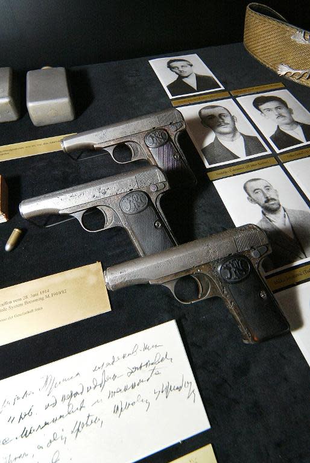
Q1. Please report the distance between the lens and the worn steel pistol at pixel (215,277).
A. 0.181m B. 1.327m C. 0.684m D. 0.352m
A1. D.

Q2. How far is the metal block at pixel (49,96) from me, looking through this camera?
A. 1.964m B. 1.221m C. 0.759m D. 0.472m
A2. D.

Q3. Compare point (271,67) with point (199,246): which one is closer to the camera?
A. point (199,246) B. point (271,67)
A3. A.

Q4. How far does the worn steel pistol at pixel (215,277) sit from the metal block at pixel (49,96)?
A. 0.153m B. 0.494m C. 0.275m
A4. C.

Q5. Quick check: how far is point (199,246) from point (164,161)?
A. 0.057m B. 0.128m C. 0.086m D. 0.192m
A5. B.

Q6. Tell me the distance from the camera to point (164,161).
A. 0.441m B. 0.665m
A6. A.

Q7. depth of point (31,391)
A. 0.167m B. 0.344m
A7. B.

